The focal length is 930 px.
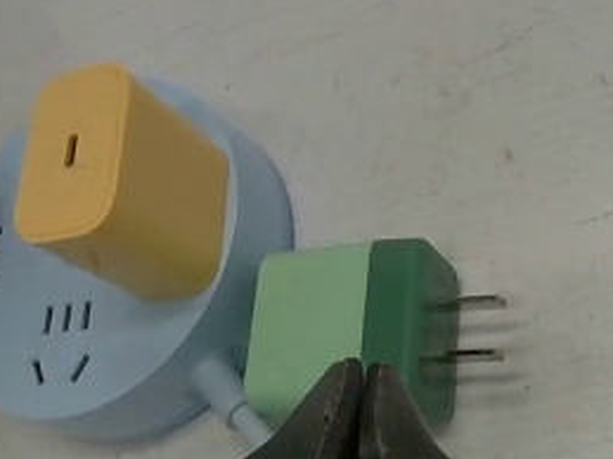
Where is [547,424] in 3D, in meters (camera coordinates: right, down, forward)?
(0.055, 0.045, 0.206)

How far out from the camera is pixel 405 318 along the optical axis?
204 millimetres

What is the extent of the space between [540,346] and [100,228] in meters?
0.103

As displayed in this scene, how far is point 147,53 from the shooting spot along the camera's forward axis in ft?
1.040

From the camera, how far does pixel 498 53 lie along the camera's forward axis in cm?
25.2

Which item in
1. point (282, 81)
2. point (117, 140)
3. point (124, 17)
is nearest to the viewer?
point (117, 140)

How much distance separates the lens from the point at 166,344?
0.229 metres

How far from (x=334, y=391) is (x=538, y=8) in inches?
6.30

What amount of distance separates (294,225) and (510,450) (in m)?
0.089

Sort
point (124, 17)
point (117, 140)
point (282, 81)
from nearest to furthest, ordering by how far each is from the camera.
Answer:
point (117, 140), point (282, 81), point (124, 17)

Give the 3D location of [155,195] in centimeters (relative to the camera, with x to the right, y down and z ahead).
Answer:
(-3.3, -0.7, 21.1)

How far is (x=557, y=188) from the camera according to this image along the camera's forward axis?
0.228 meters

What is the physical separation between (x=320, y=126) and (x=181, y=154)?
6.2cm

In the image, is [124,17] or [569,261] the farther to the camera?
[124,17]

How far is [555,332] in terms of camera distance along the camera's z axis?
0.214m

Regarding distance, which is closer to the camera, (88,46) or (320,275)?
(320,275)

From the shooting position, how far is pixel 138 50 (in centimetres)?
32.0

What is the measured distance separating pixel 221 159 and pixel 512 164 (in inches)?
2.91

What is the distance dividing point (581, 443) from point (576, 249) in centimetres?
4.7

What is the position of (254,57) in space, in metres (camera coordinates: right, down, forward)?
(-0.015, -0.053, 0.294)

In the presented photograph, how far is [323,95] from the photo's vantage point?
275 millimetres

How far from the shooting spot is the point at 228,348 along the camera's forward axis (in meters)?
0.238

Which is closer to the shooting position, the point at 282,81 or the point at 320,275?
the point at 320,275
